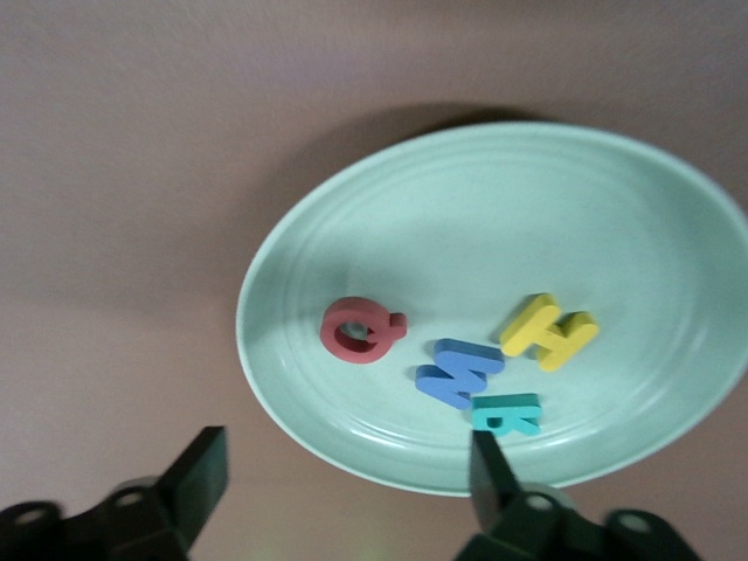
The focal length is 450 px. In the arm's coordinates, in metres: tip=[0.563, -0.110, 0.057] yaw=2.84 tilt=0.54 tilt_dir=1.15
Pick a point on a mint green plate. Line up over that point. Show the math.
Mint green plate: pixel (458, 222)
Going straight down, the gripper lands at: (362, 355)
Error right in the image ≈ 0.039 m
Error up in the image ≈ 0.064 m
Image right, in the arm's axes = (cos(yaw), sin(yaw)) = (cos(2.84), sin(2.84)) = (-0.955, 0.297)
Image up, in the arm's axes = (-sin(yaw), cos(yaw)) = (-0.297, -0.955)
Move = error right × image right + error up × image up = 0.039 × (-0.955, 0.297) + 0.064 × (-0.297, -0.955) = (-0.056, -0.050) m
Target = tip + move = (0.563, -0.110) + (-0.056, -0.050) = (0.507, -0.160) m
Distance to move = √((-0.056)² + (-0.050)²) = 0.075 m
Already lined up (within 0.02 m)? 0.075 ≥ 0.02, so no
